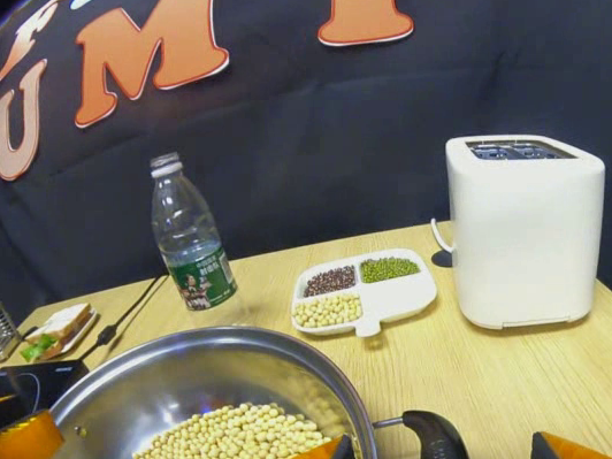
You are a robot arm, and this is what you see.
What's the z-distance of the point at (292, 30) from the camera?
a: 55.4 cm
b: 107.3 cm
a: 55.4 cm
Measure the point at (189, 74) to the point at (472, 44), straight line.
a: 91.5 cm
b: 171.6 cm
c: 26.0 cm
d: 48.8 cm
d: 48.8 cm
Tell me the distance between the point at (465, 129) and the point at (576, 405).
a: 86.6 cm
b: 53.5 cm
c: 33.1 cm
b: 53.5 cm
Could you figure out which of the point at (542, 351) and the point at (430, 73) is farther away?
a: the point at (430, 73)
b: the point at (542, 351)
a: the point at (430, 73)
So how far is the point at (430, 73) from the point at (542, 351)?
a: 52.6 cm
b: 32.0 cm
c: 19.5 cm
a: 52.6 cm
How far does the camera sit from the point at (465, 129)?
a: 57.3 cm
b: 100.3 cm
a: 57.3 cm
